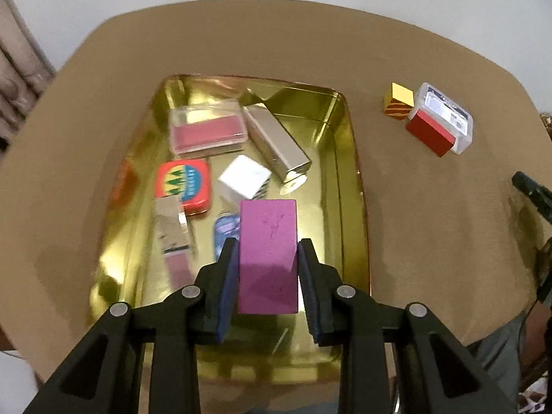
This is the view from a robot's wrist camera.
The purple block at (267, 255) won't move. To reach it, does the yellow cube at (399, 101) go up or down in the image?
[1] up [2] down
2
In this wrist-camera shot, is the yellow cube at (399, 101) to the right or the left of the pink insert at (207, 130)?
[1] right [2] left
1
Horizontal direction for moving the red block at (429, 134) to the silver box at (277, 143)? (left/right)
[1] left [2] right
1
Is the white cube at (243, 181) positioned on the right or on the left of the red block at (429, 134), as seen in the image?
[1] left [2] right
1
